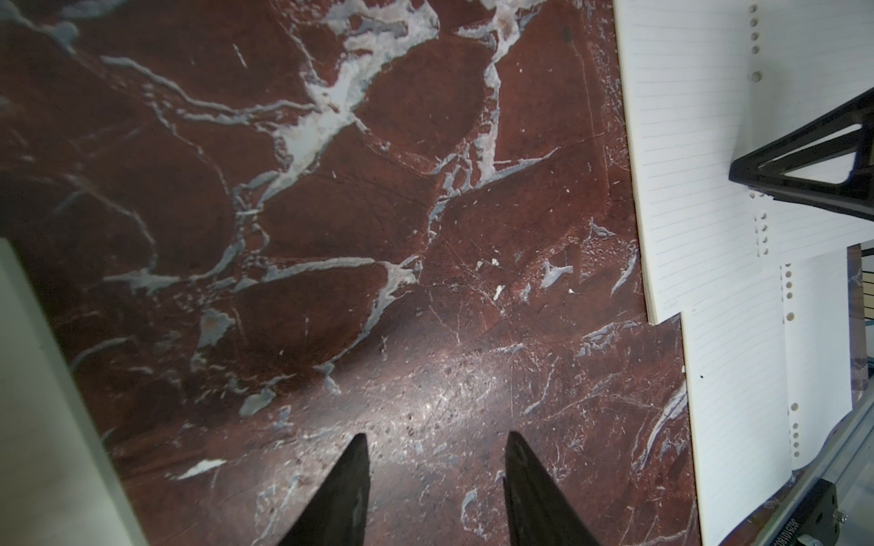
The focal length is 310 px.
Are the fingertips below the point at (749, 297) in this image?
Yes.
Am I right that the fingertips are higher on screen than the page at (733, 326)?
No.
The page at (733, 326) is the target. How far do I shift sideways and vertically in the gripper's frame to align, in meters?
It's 0.245 m to the right and 0.063 m down.
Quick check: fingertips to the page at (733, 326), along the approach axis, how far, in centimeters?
The page at (733, 326): 14.2 cm.
